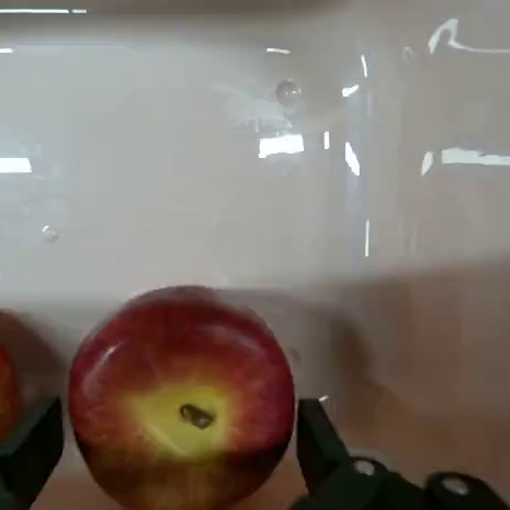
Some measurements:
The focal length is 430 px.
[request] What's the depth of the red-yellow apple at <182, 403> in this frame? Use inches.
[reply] 4.6 in.
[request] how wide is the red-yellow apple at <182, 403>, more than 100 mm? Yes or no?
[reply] No.
